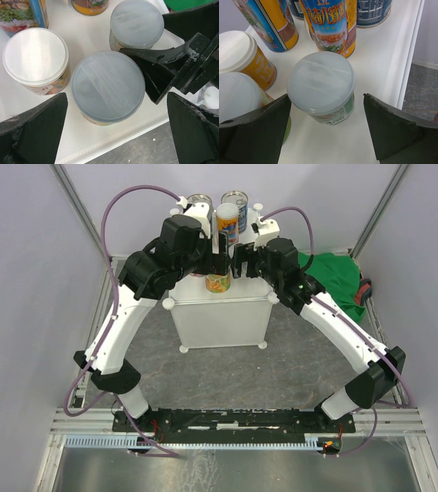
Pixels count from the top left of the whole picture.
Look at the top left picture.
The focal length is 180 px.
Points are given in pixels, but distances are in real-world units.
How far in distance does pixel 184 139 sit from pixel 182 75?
5.0 cm

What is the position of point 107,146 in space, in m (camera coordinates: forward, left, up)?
(0.244, 0.002, -0.084)

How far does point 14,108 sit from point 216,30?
268 millimetres

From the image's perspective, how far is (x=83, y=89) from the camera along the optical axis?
17.7 cm

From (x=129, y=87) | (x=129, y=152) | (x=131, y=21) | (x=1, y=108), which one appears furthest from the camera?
(x=129, y=152)

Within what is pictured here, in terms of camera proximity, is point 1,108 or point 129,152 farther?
point 129,152

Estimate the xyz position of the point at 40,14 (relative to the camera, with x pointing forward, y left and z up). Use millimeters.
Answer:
(219, 83, 81)

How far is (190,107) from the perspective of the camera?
0.332 ft

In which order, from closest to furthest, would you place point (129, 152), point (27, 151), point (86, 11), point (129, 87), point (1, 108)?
point (27, 151) → point (129, 87) → point (1, 108) → point (86, 11) → point (129, 152)

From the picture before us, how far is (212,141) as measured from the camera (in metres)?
0.072

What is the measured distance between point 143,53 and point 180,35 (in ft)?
0.304

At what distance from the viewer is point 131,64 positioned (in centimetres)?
18.5

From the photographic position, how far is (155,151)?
0.556 meters

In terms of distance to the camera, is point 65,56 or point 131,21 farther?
point 131,21

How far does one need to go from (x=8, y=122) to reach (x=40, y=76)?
0.096 metres

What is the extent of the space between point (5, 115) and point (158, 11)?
0.761 feet

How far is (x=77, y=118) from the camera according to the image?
9.74 inches

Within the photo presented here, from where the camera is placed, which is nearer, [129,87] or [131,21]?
[129,87]

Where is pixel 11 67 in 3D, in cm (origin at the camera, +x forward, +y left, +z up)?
(18.0, 9.6, 1.5)

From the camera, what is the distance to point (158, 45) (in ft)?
0.929

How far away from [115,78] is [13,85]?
147 millimetres

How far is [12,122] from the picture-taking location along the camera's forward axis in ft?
0.304

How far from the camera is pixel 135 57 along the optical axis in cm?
19.9
